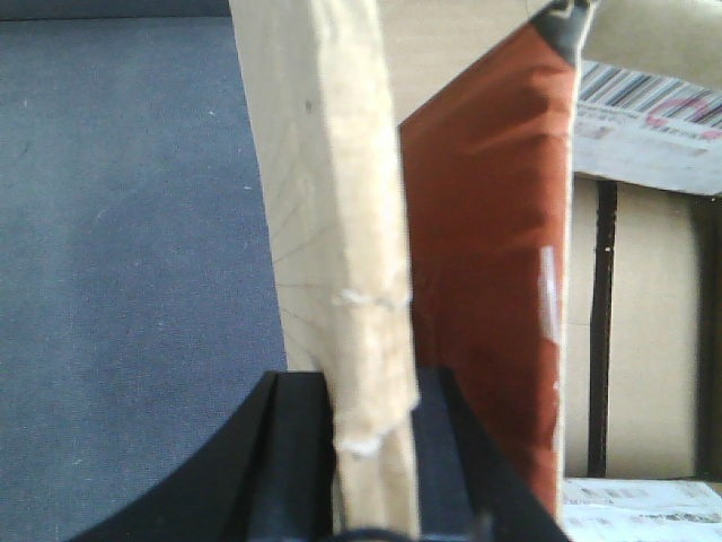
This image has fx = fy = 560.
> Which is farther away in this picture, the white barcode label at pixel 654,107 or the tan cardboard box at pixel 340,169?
the white barcode label
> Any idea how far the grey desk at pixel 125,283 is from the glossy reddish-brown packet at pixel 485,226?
about 47.1 centimetres
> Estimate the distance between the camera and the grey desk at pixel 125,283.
about 53.4 centimetres
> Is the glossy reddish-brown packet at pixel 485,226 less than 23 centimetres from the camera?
yes
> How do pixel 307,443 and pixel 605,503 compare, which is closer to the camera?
pixel 307,443
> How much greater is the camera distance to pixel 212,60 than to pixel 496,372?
about 52.5 centimetres
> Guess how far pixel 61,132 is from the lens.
about 60.7 centimetres
